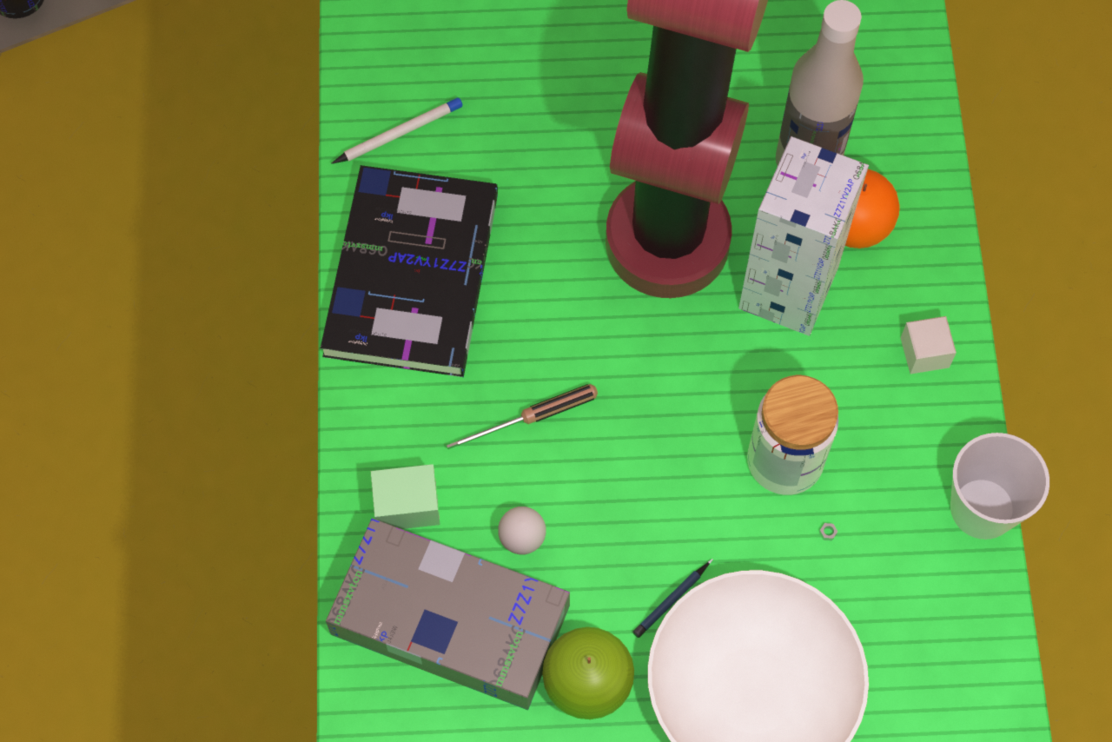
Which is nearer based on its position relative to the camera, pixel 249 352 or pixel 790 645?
pixel 790 645

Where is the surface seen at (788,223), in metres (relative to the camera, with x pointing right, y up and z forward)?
(0.184, 0.117, 1.562)

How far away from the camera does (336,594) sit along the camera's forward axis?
1629 millimetres

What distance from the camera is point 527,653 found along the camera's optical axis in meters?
1.566

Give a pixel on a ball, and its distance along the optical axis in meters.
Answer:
(521, 530), 1.610 meters

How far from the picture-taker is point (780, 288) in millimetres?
1665

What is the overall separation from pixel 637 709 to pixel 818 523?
22.1 cm

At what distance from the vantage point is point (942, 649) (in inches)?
63.42

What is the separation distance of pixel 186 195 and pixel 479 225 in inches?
37.07

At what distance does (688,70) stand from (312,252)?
1163 mm

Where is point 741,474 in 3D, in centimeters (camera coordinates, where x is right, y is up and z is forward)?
(15.7, -8.8, 167.1)

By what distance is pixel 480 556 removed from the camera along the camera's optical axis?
164.2 cm

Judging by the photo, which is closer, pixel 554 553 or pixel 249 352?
pixel 554 553

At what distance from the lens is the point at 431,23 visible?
1849mm

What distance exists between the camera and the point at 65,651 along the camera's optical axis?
233.9cm

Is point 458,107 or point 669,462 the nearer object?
point 669,462

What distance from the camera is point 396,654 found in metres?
1.589

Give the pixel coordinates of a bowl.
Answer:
(757, 664)

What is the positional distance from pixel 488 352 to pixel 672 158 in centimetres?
27.0
